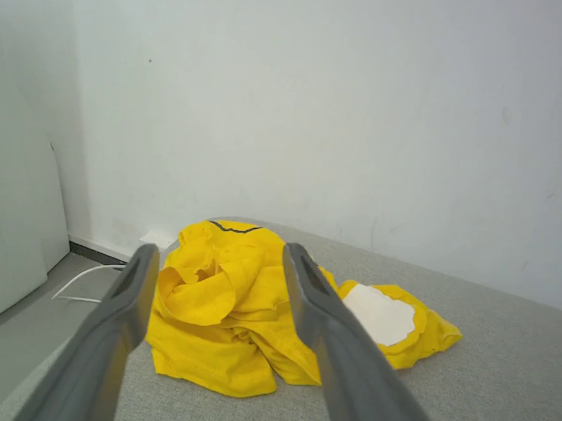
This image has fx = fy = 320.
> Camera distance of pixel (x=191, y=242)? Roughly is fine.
Depth: 37 cm.
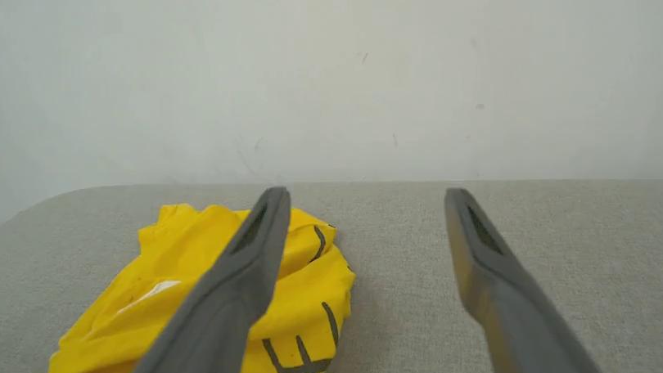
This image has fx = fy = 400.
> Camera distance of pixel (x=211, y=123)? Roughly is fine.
Depth: 67 cm.
